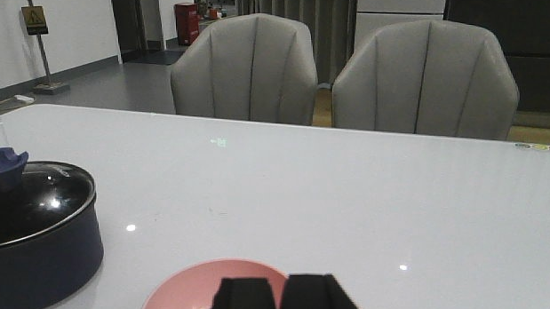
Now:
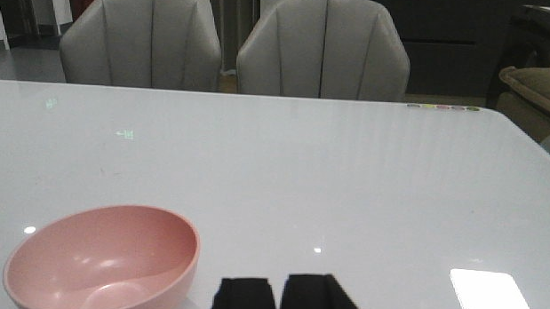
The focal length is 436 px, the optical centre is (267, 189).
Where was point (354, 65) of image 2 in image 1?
[456, 94]
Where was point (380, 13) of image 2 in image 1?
[487, 40]
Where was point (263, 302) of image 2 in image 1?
on the gripper
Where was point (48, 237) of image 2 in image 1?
[171, 288]
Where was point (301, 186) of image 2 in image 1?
[397, 239]
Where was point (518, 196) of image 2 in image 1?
out of view
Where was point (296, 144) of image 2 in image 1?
[392, 189]
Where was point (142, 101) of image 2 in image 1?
[243, 136]
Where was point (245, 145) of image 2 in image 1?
[340, 188]
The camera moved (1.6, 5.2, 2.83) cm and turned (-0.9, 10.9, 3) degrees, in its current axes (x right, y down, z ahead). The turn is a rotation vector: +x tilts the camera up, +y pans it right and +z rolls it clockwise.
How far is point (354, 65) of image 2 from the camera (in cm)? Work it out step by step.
In image 1: (456, 94)
Lens distortion: small
Without the rotation = (456, 94) rotated by (0.9, -10.9, -3) degrees = (359, 86)
Parallax in y = 86 − 65 = 21 px
Pixels from centre = 86 − 189 = -103 px
Depth = (focal length × move down − pixels from centre × move ahead) ÷ parallax = (436 × 5.2 − (-103) × 2.83) ÷ 21 = (2267.2 − (-291.49)) ÷ 21 = 2558.69 ÷ 21 = 121.8 cm
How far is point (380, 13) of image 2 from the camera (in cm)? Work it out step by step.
In image 1: (487, 40)
Lens distortion: small
Without the rotation = (487, 40) rotated by (0.9, -10.9, -3) degrees = (384, 35)
Parallax in y = 35 − 13 = 22 px
Pixels from centre = 35 − 189 = -154 px
Depth = (focal length × move down − pixels from centre × move ahead) ÷ parallax = (436 × 5.2 − (-154) × 2.83) ÷ 22 = (2267.2 − (-435.82)) ÷ 22 = 2703.02 ÷ 22 = 122.9 cm
